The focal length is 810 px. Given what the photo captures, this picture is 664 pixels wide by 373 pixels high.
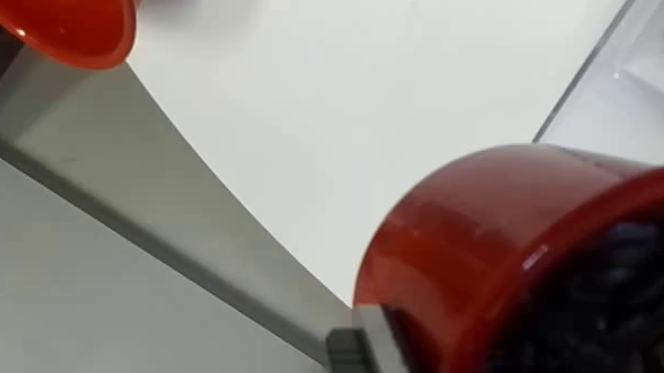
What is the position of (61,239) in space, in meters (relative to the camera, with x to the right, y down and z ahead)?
(-0.417, 0.080, 1.223)

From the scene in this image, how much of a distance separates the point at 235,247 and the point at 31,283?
12.64 inches

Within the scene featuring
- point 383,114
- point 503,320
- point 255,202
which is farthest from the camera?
point 255,202

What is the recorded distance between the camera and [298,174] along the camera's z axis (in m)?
0.513

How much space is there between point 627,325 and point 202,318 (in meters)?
1.144

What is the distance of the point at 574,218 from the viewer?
133 mm

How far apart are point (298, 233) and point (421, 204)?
40.4 cm

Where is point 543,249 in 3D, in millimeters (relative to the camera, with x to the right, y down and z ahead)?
(33, 10, 132)

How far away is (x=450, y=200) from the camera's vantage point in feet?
0.549

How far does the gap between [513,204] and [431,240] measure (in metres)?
0.019

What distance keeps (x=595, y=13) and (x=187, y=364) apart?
102.5 cm

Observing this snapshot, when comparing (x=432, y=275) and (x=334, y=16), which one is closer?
(x=432, y=275)

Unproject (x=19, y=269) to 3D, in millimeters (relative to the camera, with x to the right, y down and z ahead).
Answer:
(-472, 124, 1189)

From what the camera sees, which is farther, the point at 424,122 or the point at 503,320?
the point at 424,122

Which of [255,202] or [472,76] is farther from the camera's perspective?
[255,202]

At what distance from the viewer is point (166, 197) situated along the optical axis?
129.6cm

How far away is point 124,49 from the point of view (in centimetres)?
39.3

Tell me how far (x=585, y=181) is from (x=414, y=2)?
222mm

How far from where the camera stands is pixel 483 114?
0.377 meters

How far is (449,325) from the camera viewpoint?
0.455ft

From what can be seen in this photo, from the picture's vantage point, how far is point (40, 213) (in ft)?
4.016

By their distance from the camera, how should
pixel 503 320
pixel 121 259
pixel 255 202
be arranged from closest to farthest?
pixel 503 320 < pixel 255 202 < pixel 121 259

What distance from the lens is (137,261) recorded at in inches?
49.13
